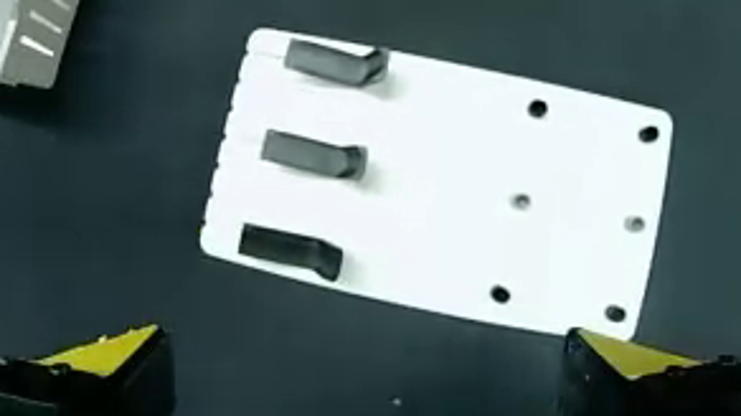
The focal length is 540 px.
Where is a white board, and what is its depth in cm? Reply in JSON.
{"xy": [506, 199], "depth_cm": 33.1}
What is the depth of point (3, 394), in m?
0.062
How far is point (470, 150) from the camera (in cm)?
33.8
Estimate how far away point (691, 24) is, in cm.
34.1
